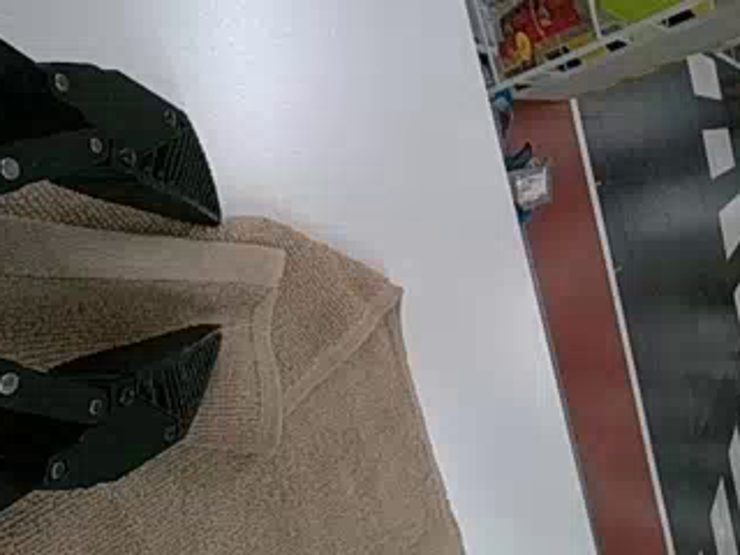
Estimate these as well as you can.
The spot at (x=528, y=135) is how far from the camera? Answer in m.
approx. 2.30 meters

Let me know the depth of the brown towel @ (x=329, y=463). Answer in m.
approx. 0.25 meters

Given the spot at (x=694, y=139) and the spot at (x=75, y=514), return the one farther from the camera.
the spot at (x=694, y=139)

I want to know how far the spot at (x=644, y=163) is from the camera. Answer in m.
approx. 3.53 meters

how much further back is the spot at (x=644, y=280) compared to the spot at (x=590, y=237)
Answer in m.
approx. 0.54 meters

